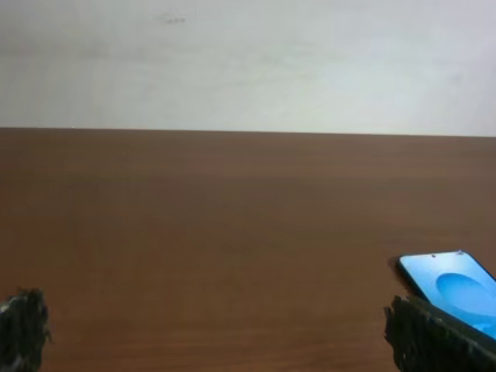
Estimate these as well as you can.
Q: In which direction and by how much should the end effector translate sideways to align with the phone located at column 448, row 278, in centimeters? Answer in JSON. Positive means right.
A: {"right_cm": 20.3}
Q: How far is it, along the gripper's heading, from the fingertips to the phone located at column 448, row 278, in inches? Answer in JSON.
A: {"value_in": 7.6}
